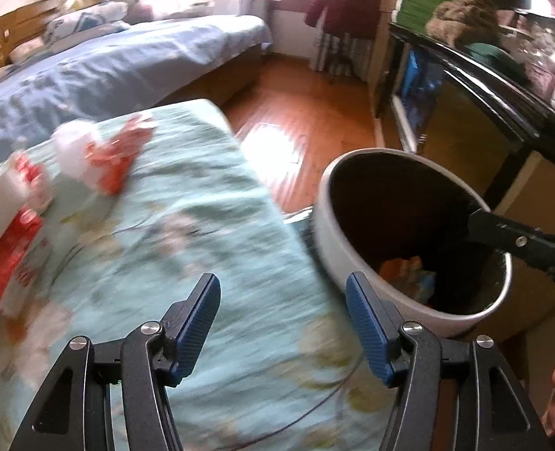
the floral cloth at [191, 228] vs the bed at [92, 70], which is further away
Looks like the bed.

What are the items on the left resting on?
They are on a surface covered with a light blue floral cloth.

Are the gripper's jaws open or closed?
Open

Distance between the surface at [304, 301] and the bin at [336, 237] please
About 4.9 cm.

How far into the scene is the bin at [336, 237], counting from the camera?
Depth: 17.2 cm.

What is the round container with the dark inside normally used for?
Holding trash

